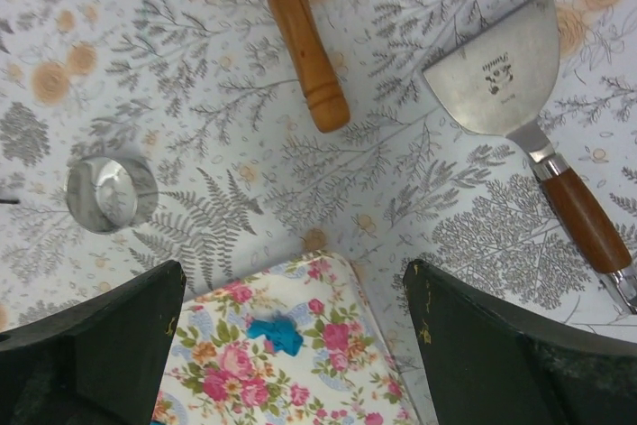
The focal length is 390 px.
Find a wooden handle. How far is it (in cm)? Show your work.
Pixel: (327, 104)
Endpoints: (296, 67), (326, 55)
Size in pixels = sqrt((326 - 296)**2 + (67 - 55)**2) = 32 px
Actual size ~ 2.4 cm
Depth = focal length * actual size / size in pixels = 390 * 2.4 / 32 = 29.2 cm
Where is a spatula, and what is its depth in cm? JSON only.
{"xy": [492, 80], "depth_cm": 28.9}
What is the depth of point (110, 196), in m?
0.363
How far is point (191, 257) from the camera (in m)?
0.353
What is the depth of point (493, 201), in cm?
29.7
